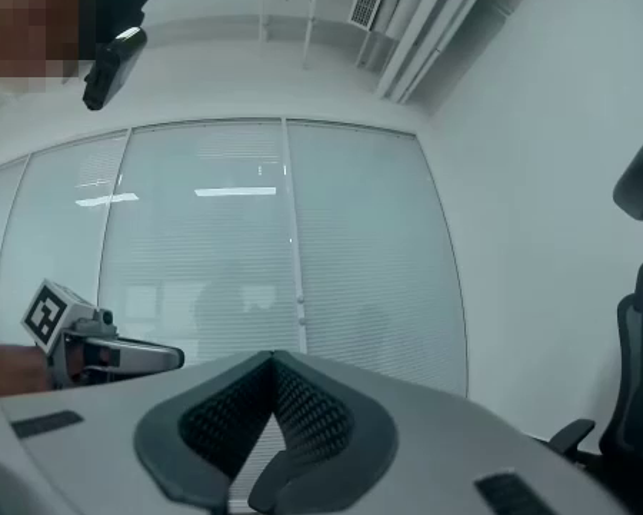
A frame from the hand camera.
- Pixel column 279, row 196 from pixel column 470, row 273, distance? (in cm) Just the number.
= 132
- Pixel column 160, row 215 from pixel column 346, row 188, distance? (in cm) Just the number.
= 111
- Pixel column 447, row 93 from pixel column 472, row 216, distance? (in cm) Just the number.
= 107
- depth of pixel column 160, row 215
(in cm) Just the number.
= 97
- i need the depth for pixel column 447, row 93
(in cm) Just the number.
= 146
